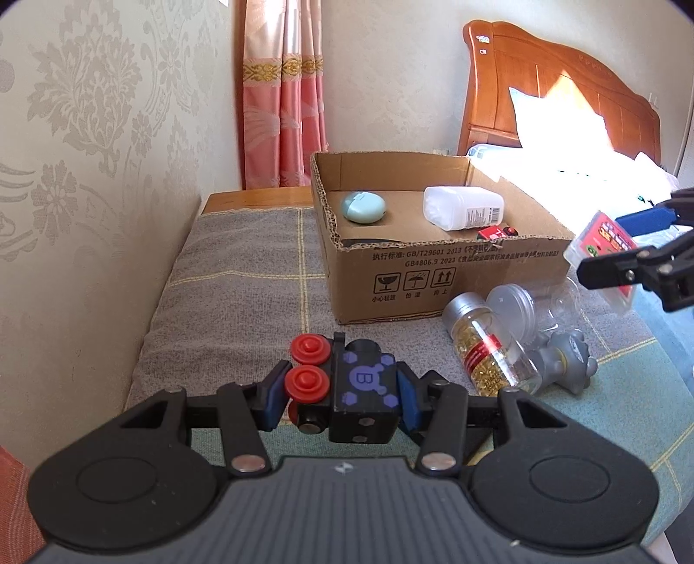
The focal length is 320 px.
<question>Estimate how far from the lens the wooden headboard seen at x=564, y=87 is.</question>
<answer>About 110.2 centimetres.</answer>
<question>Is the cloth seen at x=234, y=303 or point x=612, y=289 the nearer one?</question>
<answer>Point x=612, y=289.</answer>
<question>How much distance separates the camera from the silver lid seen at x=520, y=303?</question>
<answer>About 22.8 centimetres.</answer>
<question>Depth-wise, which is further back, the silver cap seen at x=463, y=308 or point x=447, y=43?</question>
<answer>Point x=447, y=43.</answer>
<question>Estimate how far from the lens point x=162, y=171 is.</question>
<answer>About 29.8 centimetres.</answer>
